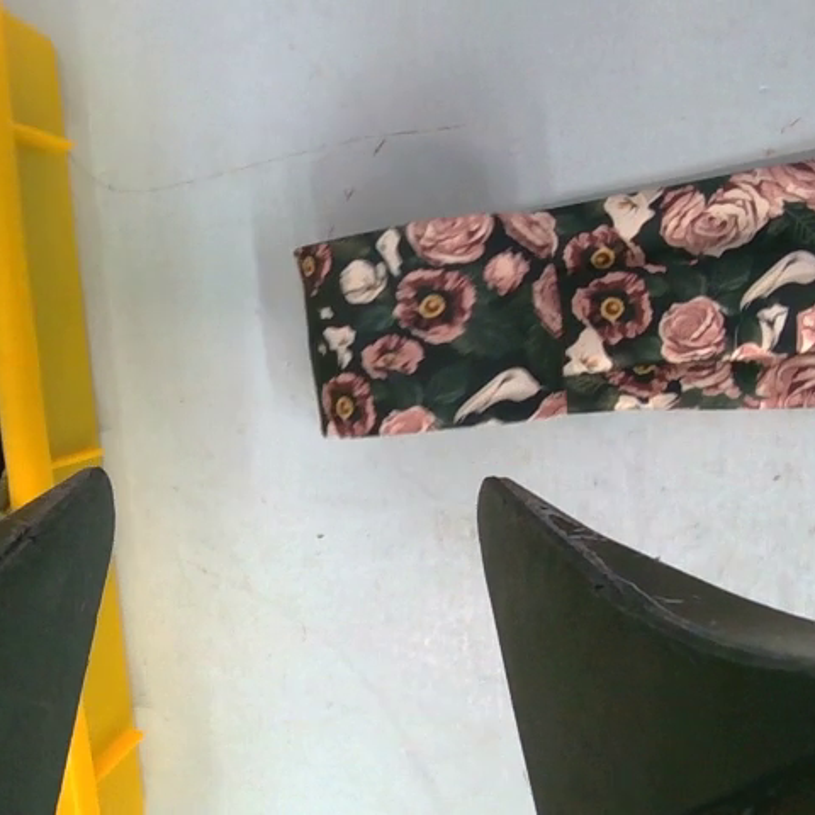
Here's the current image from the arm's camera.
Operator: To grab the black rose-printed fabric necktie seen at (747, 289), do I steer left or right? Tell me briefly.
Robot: Right, that's it.
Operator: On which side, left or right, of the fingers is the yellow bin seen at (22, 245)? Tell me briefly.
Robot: It's left for the yellow bin seen at (22, 245).
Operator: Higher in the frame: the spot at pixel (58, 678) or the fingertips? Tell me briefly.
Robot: The fingertips are higher in the frame.
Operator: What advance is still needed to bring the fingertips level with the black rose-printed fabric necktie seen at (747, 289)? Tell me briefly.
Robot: 8.4 centimetres along the approach axis.
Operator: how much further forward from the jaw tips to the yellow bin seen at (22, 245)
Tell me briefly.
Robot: Roughly 12.5 centimetres.
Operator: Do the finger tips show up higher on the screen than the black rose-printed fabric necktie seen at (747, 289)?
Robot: No.
